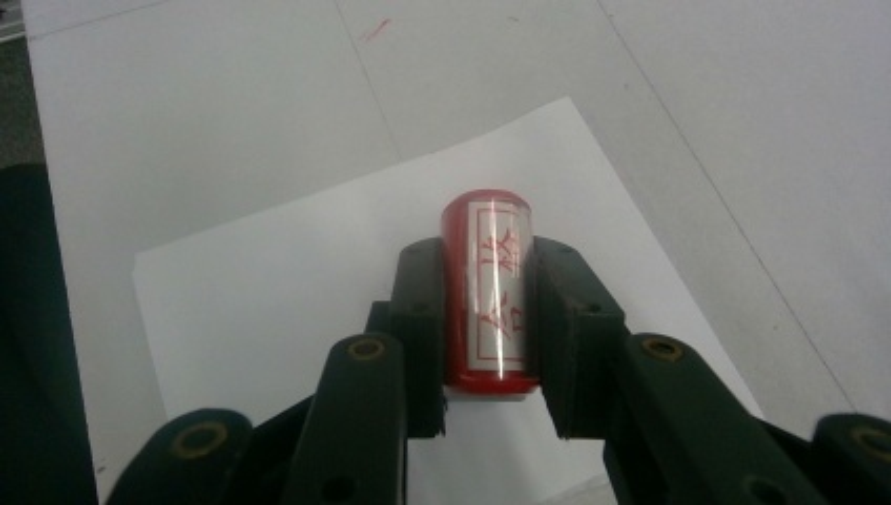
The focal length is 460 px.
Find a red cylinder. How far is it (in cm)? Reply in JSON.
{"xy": [486, 217], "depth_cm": 9.7}
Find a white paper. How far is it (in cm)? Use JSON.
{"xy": [257, 289], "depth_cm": 13.4}
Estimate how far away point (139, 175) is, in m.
0.145
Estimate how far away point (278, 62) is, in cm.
15.9
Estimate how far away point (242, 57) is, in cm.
15.9
